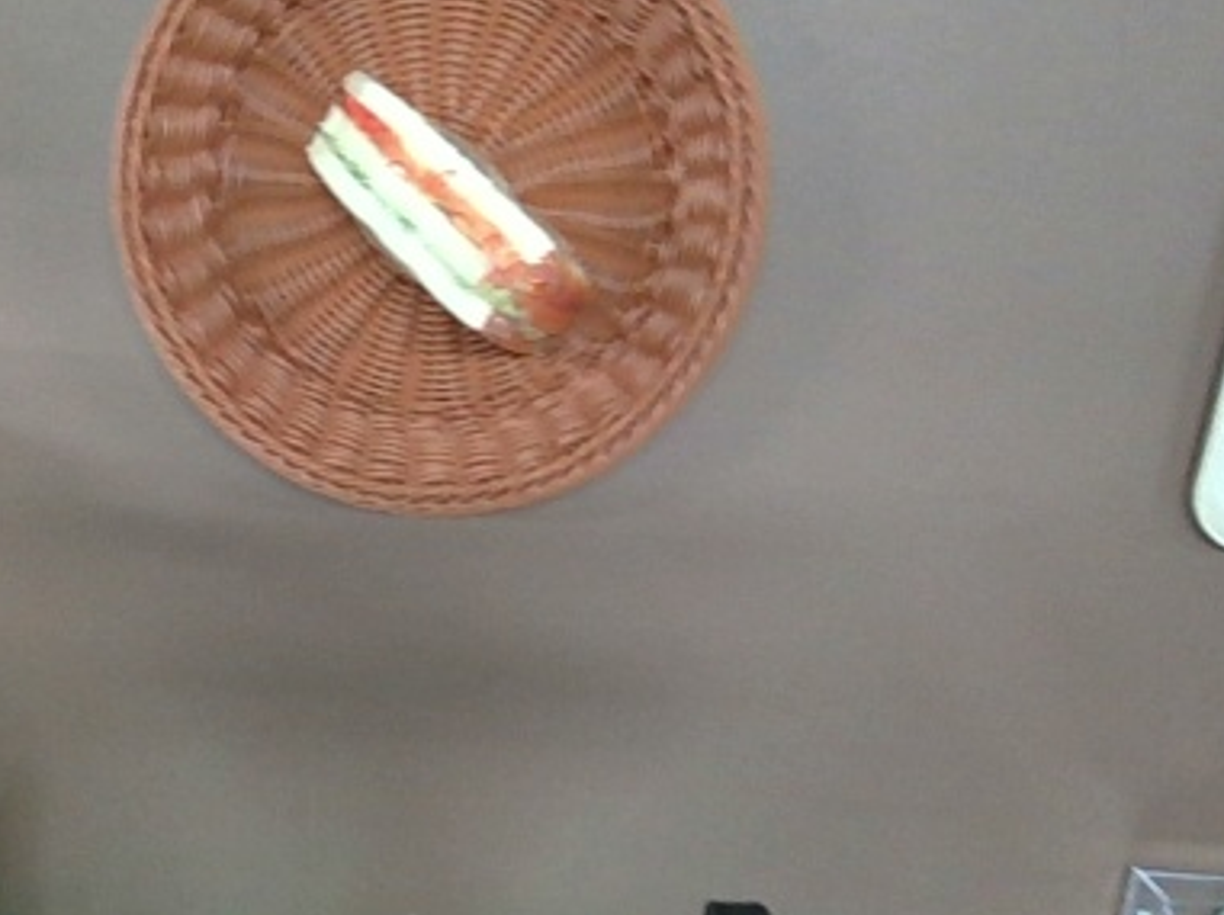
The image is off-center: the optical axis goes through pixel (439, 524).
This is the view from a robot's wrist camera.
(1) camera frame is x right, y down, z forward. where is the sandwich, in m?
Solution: (0.004, -0.127, 0.514)
